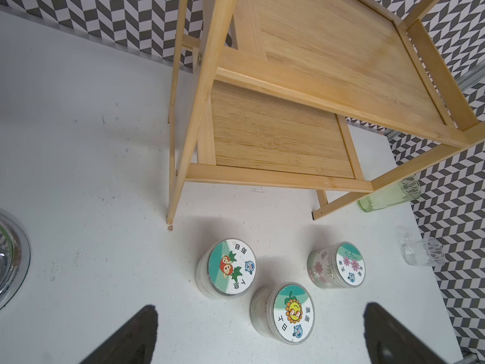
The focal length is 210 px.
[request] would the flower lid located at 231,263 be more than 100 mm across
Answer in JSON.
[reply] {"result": false}
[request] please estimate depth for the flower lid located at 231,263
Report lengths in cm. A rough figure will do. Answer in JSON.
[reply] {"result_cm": 32}
